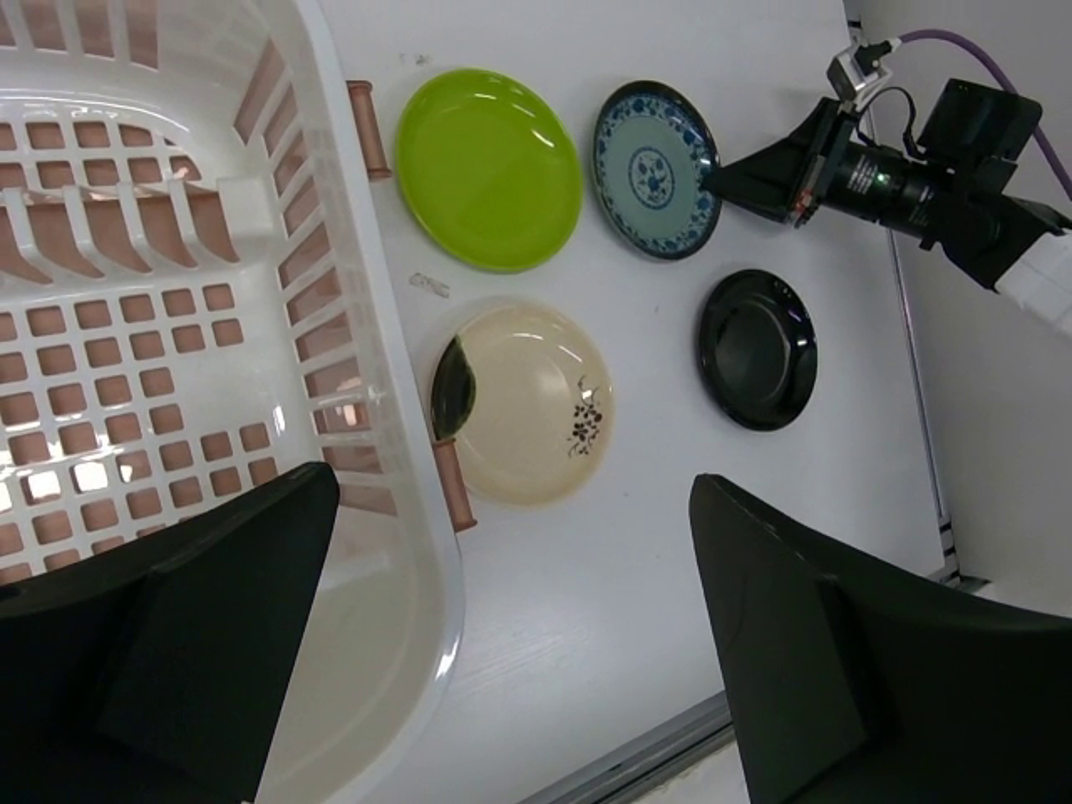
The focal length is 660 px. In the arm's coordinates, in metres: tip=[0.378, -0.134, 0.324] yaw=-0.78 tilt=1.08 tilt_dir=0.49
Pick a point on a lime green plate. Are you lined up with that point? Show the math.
Lime green plate: pixel (486, 158)
Where the gripper would land if it went straight down: (294, 484)
Error right in the image ≈ 0.123 m
Error up in the image ≈ 0.245 m
Image right, in the arm's axes = (cos(yaw), sin(yaw)) = (cos(-0.78), sin(-0.78)) = (0.711, -0.703)
Image up, in the arm's axes = (-sin(yaw), cos(yaw)) = (0.703, 0.711)
Move = error right × image right + error up × image up = 0.123 × (0.711, -0.703) + 0.245 × (0.703, 0.711) = (0.260, 0.088) m
Target = tip + move = (0.378, -0.134) + (0.260, 0.088) = (0.638, -0.046) m
Distance to move = √(0.260² + 0.088²) = 0.274 m
Lined up (within 0.02 m)? 0.274 ≥ 0.02, so no
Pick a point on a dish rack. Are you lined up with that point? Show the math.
Dish rack: pixel (203, 335)
Where the gripper would land if it went straight down: (294, 484)
Error right in the image ≈ -0.058 m
Error up in the image ≈ 0.087 m
Image right, in the arm's axes = (cos(yaw), sin(yaw)) = (cos(-0.78), sin(-0.78)) = (0.711, -0.703)
Image up, in the arm's axes = (-sin(yaw), cos(yaw)) = (0.703, 0.711)
Move = error right × image right + error up × image up = -0.058 × (0.711, -0.703) + 0.087 × (0.703, 0.711) = (0.020, 0.103) m
Target = tip + move = (0.378, -0.134) + (0.020, 0.103) = (0.398, -0.031) m
Distance to move = √(0.020² + 0.103²) = 0.105 m
Lined up (within 0.02 m)? 0.105 ≥ 0.02, so no
